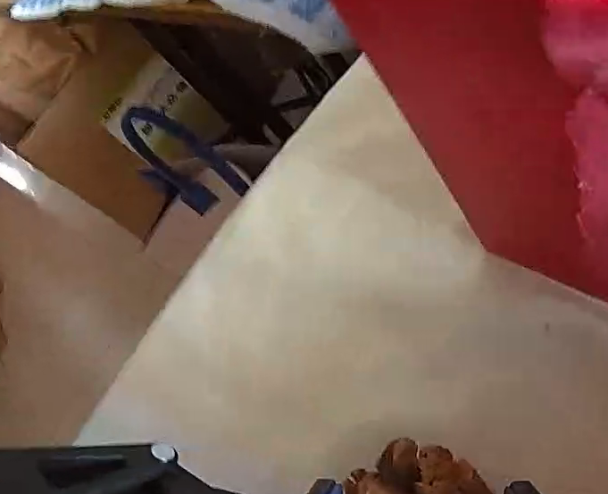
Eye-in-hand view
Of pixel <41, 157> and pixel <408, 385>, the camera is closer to pixel <408, 385>.
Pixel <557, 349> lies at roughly 184 mm from the camera.
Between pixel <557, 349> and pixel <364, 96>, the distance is 145 mm.
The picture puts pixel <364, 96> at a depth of 282 mm.
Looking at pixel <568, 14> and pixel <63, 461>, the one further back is pixel <63, 461>.
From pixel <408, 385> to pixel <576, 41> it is 138 mm.
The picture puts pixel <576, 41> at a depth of 89 mm.
